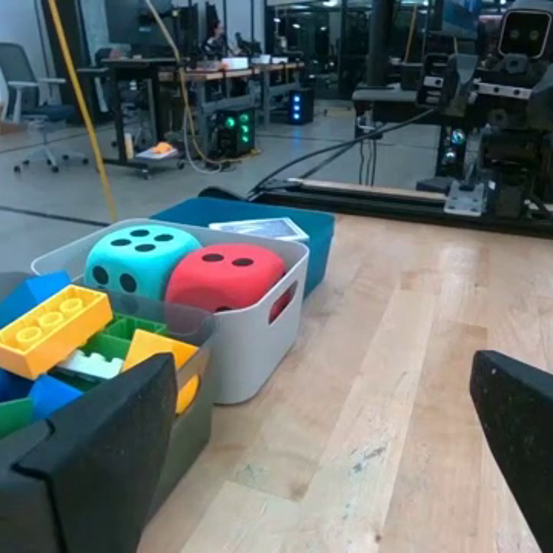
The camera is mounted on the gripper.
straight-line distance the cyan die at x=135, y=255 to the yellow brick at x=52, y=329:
12.5 centimetres
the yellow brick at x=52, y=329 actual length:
7.1 centimetres
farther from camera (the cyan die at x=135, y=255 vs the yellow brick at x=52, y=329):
the cyan die
